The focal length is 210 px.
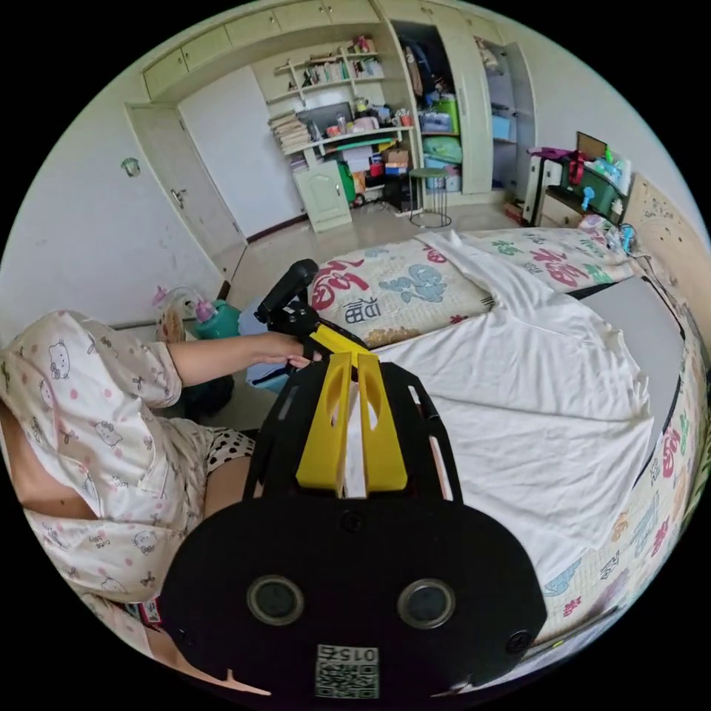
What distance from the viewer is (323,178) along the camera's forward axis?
299.3 centimetres

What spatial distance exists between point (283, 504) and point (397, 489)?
35 millimetres

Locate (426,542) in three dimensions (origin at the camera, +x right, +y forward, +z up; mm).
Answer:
(19, 39, -45)

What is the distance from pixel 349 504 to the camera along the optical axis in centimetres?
4.9

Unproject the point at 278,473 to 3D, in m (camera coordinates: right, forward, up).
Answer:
(-0.025, 0.062, -0.037)

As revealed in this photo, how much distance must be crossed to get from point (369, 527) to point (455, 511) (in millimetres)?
24

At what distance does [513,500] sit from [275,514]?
47.1cm

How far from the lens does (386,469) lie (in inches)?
2.51

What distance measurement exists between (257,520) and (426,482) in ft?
0.171

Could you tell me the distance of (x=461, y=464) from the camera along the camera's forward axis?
352mm

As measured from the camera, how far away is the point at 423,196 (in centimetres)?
322.5

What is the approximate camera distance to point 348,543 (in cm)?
4.0

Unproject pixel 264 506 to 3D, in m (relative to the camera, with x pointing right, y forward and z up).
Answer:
(-0.024, 0.047, -0.040)

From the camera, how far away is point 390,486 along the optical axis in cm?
5.9

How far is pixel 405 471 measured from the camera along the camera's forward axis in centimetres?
6.3

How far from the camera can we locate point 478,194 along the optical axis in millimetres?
3047

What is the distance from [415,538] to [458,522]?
0.042 ft
